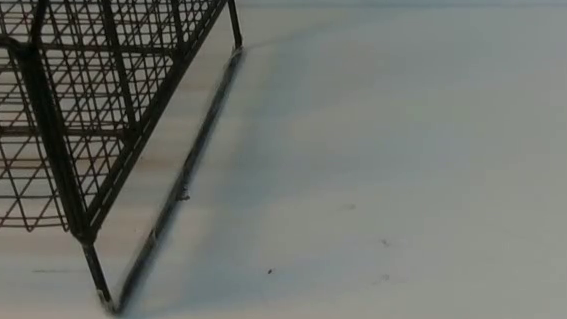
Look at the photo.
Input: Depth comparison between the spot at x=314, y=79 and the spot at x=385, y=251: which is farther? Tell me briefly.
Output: The spot at x=314, y=79 is the farther one.
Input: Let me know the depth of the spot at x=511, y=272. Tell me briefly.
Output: The camera is 0.364 m from the spot at x=511, y=272.
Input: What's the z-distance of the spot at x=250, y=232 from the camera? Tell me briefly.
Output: Roughly 0.404 m from the viewpoint.
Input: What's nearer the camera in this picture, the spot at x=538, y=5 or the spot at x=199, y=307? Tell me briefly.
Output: The spot at x=199, y=307, it seems.
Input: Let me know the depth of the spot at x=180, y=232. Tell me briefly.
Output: The spot at x=180, y=232 sits about 0.409 m away.
